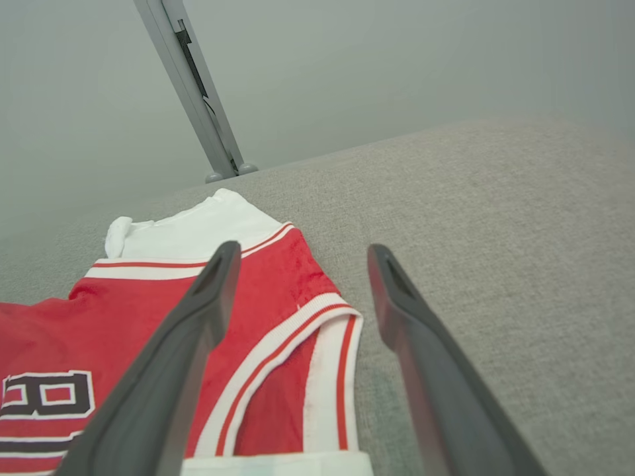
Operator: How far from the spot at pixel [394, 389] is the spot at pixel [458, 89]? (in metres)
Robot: 0.577 metres
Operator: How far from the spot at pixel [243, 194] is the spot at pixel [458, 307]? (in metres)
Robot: 0.217 metres
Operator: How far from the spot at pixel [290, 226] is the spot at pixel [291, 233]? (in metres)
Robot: 0.009 metres
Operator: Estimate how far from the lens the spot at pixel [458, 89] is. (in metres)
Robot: 0.567 metres
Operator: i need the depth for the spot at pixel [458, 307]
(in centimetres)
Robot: 16.6 centimetres
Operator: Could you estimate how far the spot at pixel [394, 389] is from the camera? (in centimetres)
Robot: 14.2 centimetres
